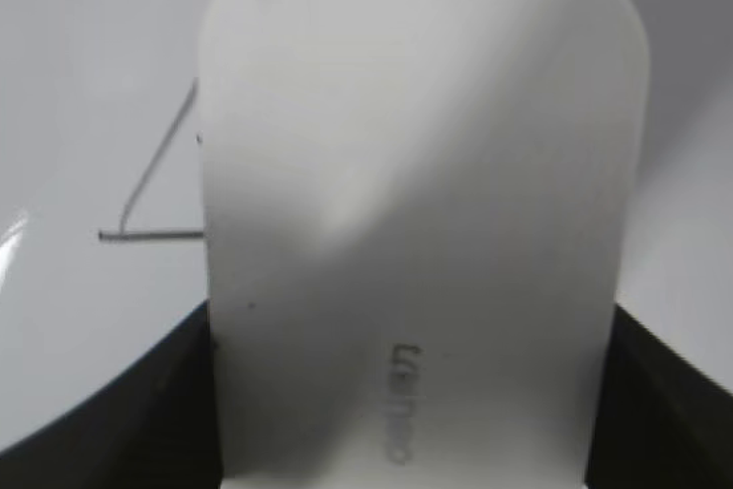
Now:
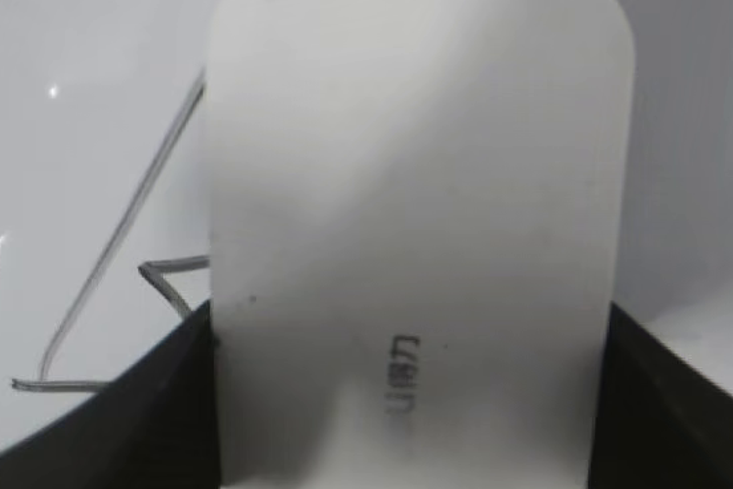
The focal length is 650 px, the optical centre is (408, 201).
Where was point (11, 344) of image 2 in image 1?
[87, 225]
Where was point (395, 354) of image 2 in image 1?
moved
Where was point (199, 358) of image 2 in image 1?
on the gripper
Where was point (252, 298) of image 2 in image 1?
moved
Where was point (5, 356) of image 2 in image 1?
[82, 235]
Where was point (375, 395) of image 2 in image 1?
moved
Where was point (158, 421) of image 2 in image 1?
on the gripper
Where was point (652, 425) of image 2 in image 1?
on the gripper
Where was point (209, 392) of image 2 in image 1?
on the gripper
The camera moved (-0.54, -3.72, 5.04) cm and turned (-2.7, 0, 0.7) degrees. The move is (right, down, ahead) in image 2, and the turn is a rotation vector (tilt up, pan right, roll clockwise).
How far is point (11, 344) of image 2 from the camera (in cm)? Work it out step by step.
In image 1: (87, 225)
Lens distortion: small
Without the rotation = (87, 225) rotated by (2.7, 0, -0.7) degrees = (87, 198)
Parallax in y = 198 − 344 = -146 px
Pixels from centre = 198 − 201 = -3 px
Depth = (focal length × move down − pixels from centre × move ahead) / parallax = (650 × (-3.72) − (-3) × 5.04) / (-146) = (-2418 − (-15.12)) / (-146) = -2402.88 / (-146) = 16.5 cm
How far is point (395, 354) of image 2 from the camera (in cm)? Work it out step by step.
In image 1: it moved, so can't triangulate
Depth by eye ≈ 9.8 cm
